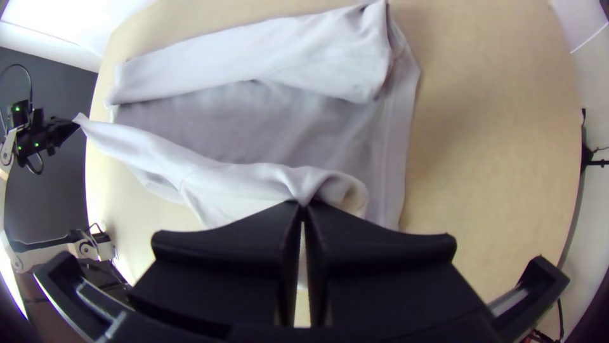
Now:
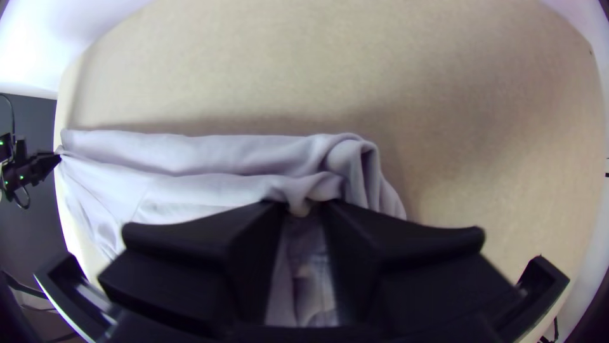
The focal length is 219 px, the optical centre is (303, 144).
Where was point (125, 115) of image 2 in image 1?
[226, 25]
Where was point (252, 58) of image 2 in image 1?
out of view
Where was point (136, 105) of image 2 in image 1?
[239, 17]
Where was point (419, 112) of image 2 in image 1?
[414, 14]
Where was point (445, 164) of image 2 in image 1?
[430, 36]
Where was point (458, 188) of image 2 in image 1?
[441, 48]
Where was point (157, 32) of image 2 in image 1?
out of view
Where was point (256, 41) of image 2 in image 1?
out of view
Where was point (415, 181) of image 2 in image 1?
[416, 41]
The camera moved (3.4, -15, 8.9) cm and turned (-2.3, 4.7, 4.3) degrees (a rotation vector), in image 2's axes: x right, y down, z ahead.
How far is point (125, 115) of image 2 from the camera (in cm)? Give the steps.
Same point in image 1: (226, 25)
Lens distortion: too large to triangulate
Depth: about 17.0 cm
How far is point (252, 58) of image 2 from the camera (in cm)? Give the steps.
Same point in image 1: out of view, so can't triangulate
Depth: about 13.5 cm
